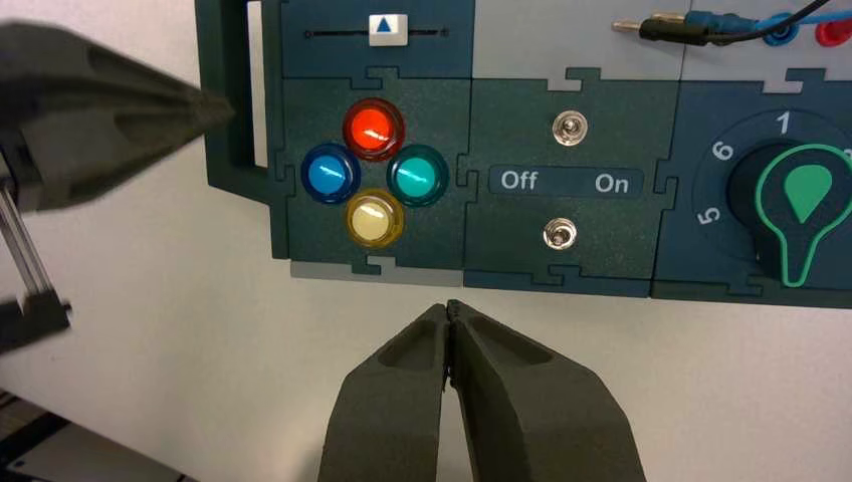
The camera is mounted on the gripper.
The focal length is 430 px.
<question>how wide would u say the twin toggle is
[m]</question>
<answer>It measures about 0.017 meters.</answer>
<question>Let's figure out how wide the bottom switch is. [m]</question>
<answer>Roughly 0.017 meters.</answer>
